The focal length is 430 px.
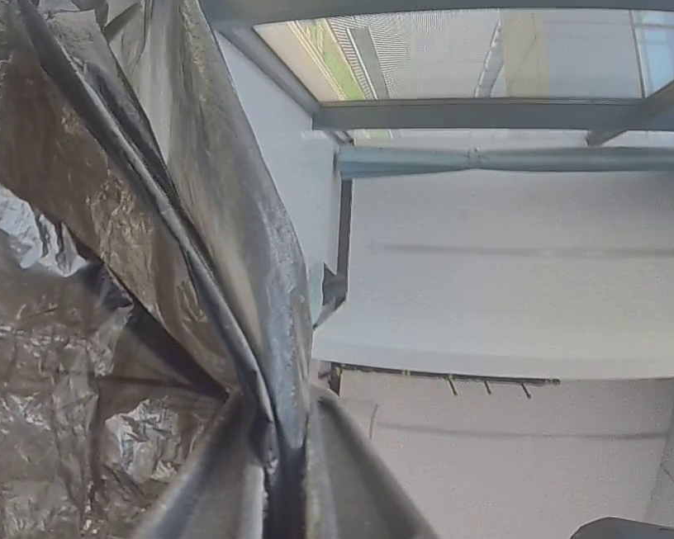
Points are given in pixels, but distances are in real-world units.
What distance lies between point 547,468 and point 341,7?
11.660 ft

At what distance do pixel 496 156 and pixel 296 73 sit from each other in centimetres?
173.3

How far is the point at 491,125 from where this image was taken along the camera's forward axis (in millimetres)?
2364

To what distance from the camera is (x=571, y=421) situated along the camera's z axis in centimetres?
319.9

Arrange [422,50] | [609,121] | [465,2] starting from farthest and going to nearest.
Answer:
[609,121]
[422,50]
[465,2]

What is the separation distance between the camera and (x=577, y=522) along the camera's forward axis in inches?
122.59

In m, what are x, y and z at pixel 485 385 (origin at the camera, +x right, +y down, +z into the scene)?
(1.153, 0.917, 3.360)

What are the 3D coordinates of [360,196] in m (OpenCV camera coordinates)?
(0.198, -0.589, 3.487)

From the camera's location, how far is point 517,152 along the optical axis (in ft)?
9.818

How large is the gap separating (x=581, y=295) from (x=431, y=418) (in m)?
1.456

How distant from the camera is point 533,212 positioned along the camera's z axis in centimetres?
317.0

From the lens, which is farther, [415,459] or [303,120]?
[415,459]

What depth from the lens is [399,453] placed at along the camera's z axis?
3.505 metres

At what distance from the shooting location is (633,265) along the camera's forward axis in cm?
296.2

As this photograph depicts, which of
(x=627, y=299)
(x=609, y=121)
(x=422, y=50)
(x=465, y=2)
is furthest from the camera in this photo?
(x=627, y=299)

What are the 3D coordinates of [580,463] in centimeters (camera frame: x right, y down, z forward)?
(190.5, 156.8, 315.7)

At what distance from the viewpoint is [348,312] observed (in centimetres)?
320.3

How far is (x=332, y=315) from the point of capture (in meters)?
3.081

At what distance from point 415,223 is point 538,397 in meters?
1.672

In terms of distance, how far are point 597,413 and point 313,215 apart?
8.841 ft

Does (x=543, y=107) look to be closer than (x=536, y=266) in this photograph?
Yes

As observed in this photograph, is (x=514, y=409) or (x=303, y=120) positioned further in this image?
(x=514, y=409)

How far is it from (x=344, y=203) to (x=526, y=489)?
2.716 metres
